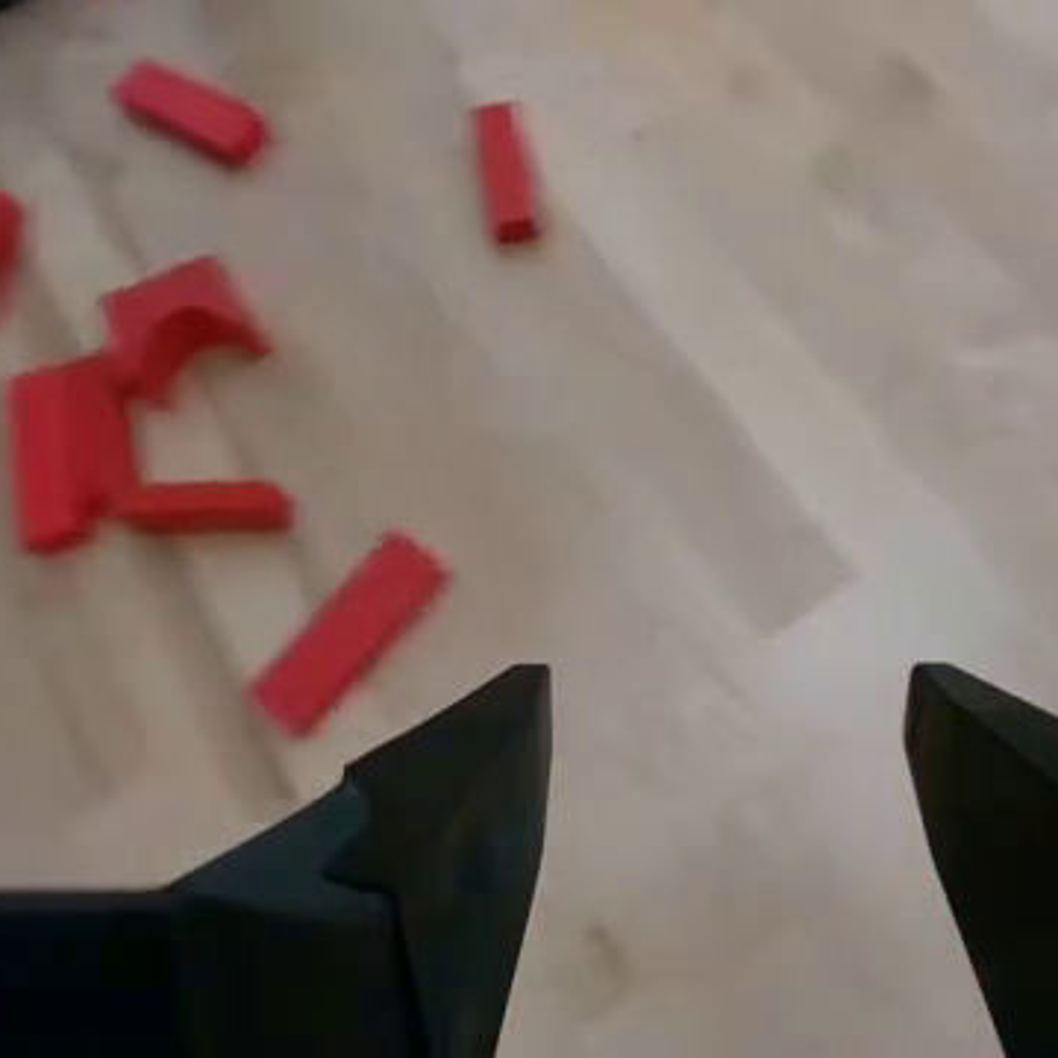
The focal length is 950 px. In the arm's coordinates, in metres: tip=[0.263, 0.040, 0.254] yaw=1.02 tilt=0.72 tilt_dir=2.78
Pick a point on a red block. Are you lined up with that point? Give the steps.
Red block: at (395, 583)
Going straight down, the gripper lands at: (785, 820)
Error right in the picture ≈ -0.153 m
Error up in the picture ≈ 0.092 m
Picture right, in the arm's axes = (cos(yaw), sin(yaw)) = (cos(1.02), sin(1.02)) = (0.523, 0.852)
Picture up, in the arm's axes = (-sin(yaw), cos(yaw)) = (-0.852, 0.523)
Move = error right * picture right + error up * picture up = -0.153 * (0.523, 0.852) + 0.092 * (-0.852, 0.523) = (-0.158, -0.082) m
New position = tip + move = (0.263, 0.040) + (-0.158, -0.082) = (0.105, -0.042) m
Distance to move = sqrt((-0.158)^2 + (-0.082)^2) = 0.178 m
Lined up (within 0.02 m)? 0.178 >= 0.02, so no
